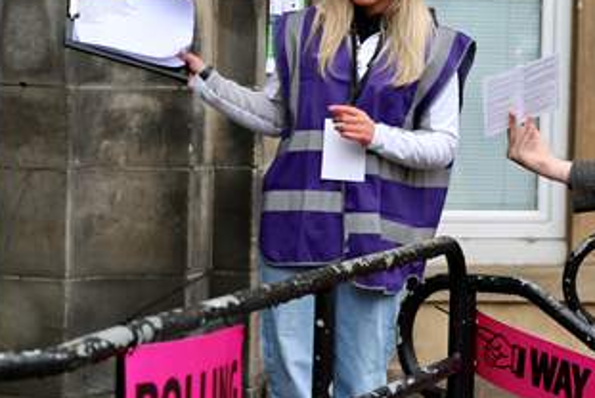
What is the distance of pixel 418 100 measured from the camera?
207 inches

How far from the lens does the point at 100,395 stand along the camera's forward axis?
6.23m

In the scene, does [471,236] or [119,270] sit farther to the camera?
[471,236]

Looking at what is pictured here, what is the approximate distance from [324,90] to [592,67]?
2.34 meters

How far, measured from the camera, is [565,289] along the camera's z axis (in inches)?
206

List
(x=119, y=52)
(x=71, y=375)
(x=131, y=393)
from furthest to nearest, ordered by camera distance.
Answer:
(x=71, y=375) → (x=119, y=52) → (x=131, y=393)

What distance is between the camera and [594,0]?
7.31 m

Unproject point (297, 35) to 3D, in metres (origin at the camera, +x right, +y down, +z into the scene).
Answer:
(0.00, -0.45, 5.33)

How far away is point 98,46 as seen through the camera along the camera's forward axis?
519 cm

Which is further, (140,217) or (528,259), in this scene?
(528,259)

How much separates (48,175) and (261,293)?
2823mm

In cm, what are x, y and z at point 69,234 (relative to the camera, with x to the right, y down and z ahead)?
(-71, 11, 612)

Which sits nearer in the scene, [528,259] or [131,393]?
[131,393]

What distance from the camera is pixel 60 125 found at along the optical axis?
6.09m

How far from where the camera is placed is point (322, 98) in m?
5.26

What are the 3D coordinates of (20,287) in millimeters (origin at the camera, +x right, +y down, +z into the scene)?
(-870, 279, 6189)

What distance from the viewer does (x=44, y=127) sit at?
20.1 feet

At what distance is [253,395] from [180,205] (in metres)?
0.74

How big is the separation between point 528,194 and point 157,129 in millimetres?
1922

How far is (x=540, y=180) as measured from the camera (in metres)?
7.56

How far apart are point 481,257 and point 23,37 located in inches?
87.4

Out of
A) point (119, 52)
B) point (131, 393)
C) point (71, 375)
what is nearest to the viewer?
point (131, 393)

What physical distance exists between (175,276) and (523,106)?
1.87 meters
